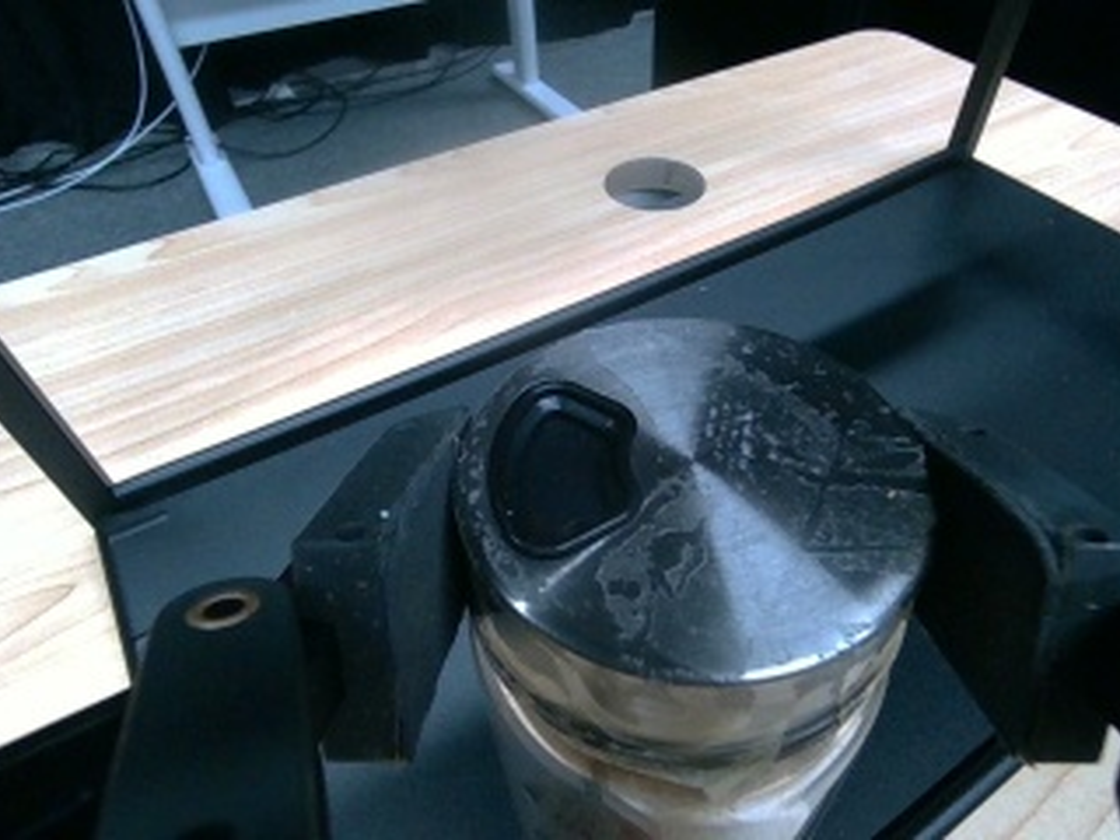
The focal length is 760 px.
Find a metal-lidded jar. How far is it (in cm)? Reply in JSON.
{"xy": [694, 516], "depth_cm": 7.7}
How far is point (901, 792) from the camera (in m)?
0.163
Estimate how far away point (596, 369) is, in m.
0.093
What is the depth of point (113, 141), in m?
1.616
